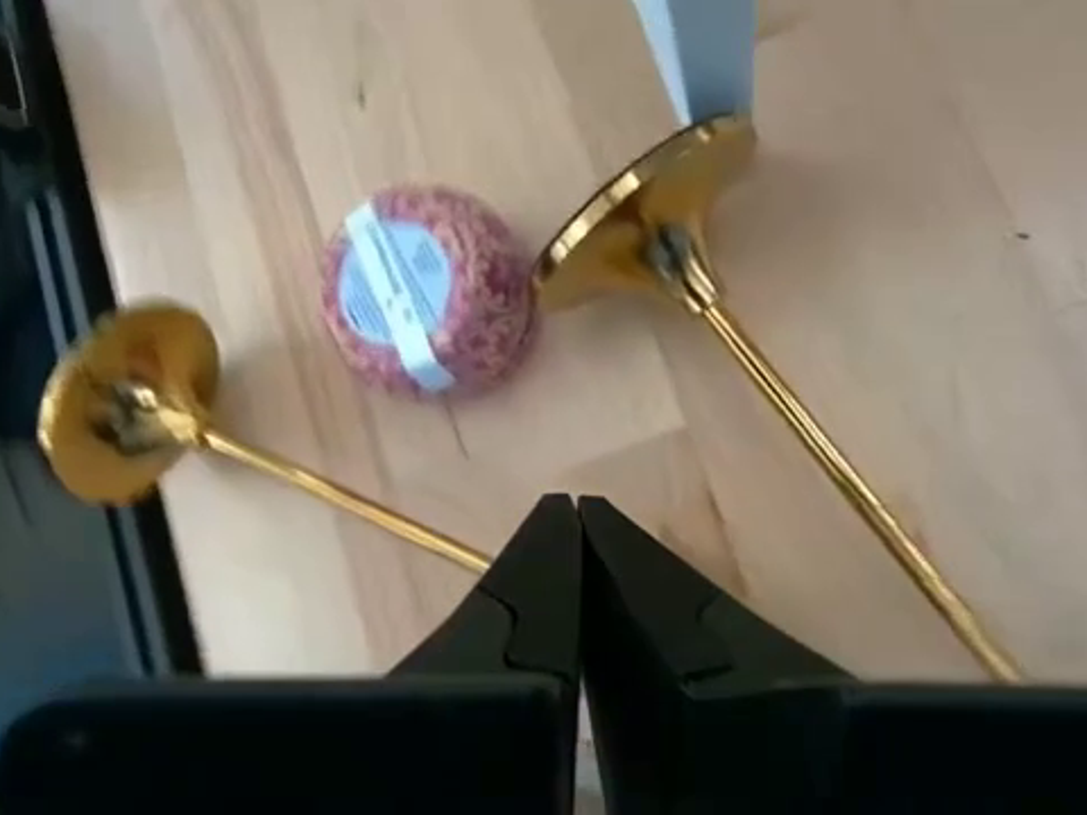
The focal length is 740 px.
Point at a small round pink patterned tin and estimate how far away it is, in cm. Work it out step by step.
Position in the image: (431, 318)
Edges: (429, 186), (429, 395)
Size in the image = 395 − 186 = 209 px
True size ≈ 5.5 cm
Distance from the camera = focal length × true size ÷ size in the image = 740 × 5.5 ÷ 209 = 19.5 cm
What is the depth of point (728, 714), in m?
0.051
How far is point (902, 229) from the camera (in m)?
0.191
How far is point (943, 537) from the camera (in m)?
0.183
